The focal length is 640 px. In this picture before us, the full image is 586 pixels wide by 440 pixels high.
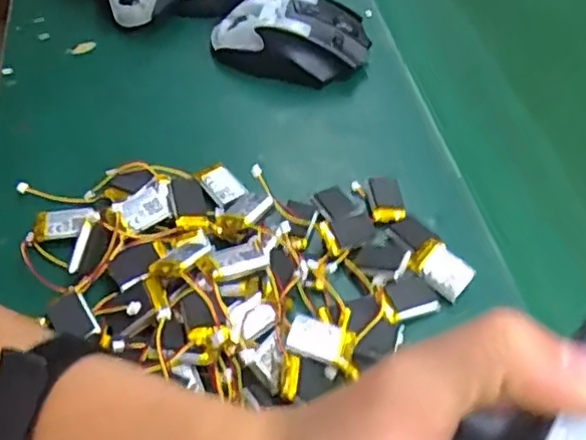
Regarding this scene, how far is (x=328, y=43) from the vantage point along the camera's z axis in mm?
463

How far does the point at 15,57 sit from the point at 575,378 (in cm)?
44.9

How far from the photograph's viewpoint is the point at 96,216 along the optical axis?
342mm

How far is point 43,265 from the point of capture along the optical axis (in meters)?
0.355

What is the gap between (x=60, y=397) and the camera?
21.7 cm

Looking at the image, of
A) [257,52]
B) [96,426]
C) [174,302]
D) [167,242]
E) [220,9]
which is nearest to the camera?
[96,426]

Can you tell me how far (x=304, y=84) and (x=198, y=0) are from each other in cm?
11.7

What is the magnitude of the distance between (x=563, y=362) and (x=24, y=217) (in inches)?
12.64

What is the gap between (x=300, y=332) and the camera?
30.2 centimetres

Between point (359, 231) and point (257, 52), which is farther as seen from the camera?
point (257, 52)

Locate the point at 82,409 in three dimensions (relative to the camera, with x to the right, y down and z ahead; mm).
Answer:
(-70, 63, 212)

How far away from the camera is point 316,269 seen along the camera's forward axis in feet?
1.125

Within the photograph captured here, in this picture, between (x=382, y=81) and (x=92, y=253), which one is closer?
(x=92, y=253)

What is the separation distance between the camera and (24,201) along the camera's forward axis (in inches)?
15.15

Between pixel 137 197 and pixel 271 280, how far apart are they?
9.7cm

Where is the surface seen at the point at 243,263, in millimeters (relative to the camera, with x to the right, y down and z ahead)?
(-25, 22, 317)

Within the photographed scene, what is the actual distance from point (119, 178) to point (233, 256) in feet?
0.343

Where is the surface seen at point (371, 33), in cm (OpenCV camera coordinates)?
(6.0, -14.2, 48.7)

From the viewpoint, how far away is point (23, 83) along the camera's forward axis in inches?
18.10

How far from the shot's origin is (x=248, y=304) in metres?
0.321

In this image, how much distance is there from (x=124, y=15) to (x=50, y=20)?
0.066 m

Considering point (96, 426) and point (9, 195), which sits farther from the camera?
point (9, 195)

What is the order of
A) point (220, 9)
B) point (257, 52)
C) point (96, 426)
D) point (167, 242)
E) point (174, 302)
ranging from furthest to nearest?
point (220, 9), point (257, 52), point (167, 242), point (174, 302), point (96, 426)
